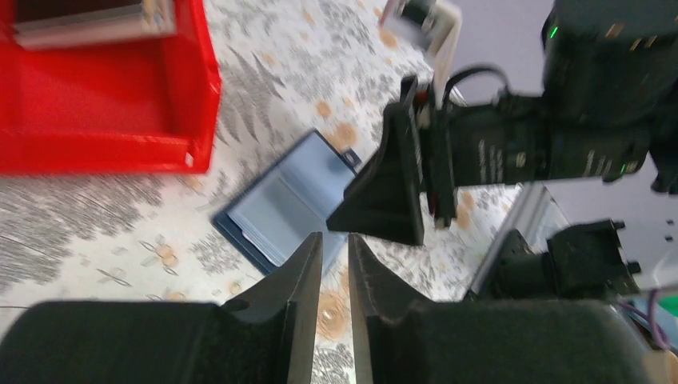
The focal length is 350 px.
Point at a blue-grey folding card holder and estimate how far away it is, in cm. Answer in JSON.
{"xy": [281, 210], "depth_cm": 30.4}
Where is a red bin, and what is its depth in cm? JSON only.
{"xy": [109, 107], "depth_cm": 26.0}
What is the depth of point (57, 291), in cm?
20.3
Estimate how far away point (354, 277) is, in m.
0.095
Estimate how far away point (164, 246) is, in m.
0.247
